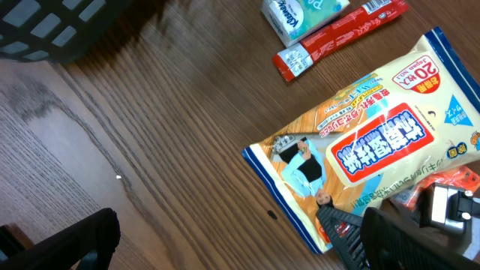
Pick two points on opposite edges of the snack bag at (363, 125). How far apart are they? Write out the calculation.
True size ≈ 11.5 cm
Edges: (341, 90), (404, 188)
Size in pixels = √((404 - 341)² + (188 - 90)²) = 117 px
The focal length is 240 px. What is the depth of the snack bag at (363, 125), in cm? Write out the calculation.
Distance from the camera = focal length · true size / size in pixels = 240 · 11.5 / 117 = 23.6 cm
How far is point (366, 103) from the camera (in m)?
0.23
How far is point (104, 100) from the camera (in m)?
0.26
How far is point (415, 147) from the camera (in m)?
0.22
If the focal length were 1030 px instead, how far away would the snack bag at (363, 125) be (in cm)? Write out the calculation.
Distance from the camera = focal length · true size / size in pixels = 1030 · 11.5 / 117 = 101.2 cm
